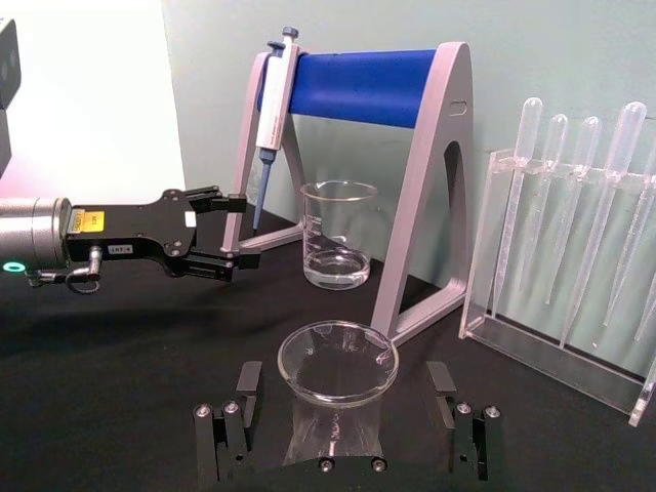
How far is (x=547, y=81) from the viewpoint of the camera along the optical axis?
363mm

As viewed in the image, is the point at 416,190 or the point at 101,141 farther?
the point at 101,141

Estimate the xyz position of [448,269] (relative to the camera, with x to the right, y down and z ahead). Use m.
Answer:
(0.153, 0.028, 0.501)

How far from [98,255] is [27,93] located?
29.66 inches

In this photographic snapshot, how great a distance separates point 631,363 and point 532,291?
103mm

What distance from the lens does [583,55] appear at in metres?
0.337

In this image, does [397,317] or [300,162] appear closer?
[397,317]

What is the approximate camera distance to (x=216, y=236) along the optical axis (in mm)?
653

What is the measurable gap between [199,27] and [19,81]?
2.137ft

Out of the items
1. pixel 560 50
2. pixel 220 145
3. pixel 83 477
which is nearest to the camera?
pixel 83 477

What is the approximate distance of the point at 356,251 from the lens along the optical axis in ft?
1.616

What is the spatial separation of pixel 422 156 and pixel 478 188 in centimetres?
12.8

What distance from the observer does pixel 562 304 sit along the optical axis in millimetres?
401

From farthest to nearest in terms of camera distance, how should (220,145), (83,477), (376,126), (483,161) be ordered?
1. (220,145)
2. (376,126)
3. (483,161)
4. (83,477)

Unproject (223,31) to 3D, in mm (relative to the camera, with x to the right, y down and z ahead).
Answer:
(-189, -401, 747)

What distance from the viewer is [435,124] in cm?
33.6

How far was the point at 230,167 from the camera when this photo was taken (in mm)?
869

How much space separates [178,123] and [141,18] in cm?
23.5

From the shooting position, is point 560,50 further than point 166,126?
No

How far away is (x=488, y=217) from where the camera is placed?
1.197 ft

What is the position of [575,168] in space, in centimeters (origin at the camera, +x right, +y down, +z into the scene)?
(19.8, -6.1, 31.6)

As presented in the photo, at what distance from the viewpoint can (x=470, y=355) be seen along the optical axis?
0.385 m

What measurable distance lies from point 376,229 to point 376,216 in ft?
0.059
